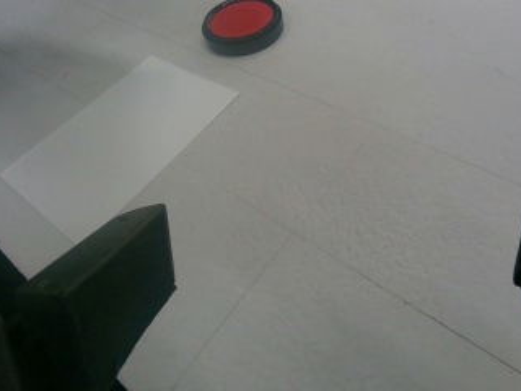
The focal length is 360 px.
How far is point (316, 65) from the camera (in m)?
0.271
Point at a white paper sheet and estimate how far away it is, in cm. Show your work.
Location: (83, 171)
Opposite edges: (38, 209), (203, 80)
Span in pixels = sqrt((203 - 38)**2 + (209 - 80)**2) = 209 px
Physical span ~ 14.5 cm
Distance = focal length * physical span / span in pixels = 360 * 14.5 / 209 = 25.0 cm
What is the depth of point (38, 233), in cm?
21.8
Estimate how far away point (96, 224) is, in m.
0.216
